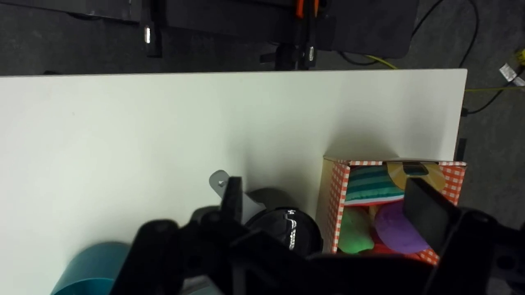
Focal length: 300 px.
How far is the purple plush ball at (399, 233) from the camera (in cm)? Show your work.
True size ≈ 6.9 cm
Edge pixels: (382, 205), (411, 253)
Size in pixels = sqrt((411 - 382)^2 + (253 - 205)^2) = 56 px
Distance from the camera = focal length * true size / size in pixels = 300 * 6.9 / 56 = 37.0 cm
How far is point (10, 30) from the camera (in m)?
0.972
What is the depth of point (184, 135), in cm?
39.4
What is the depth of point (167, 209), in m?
0.414
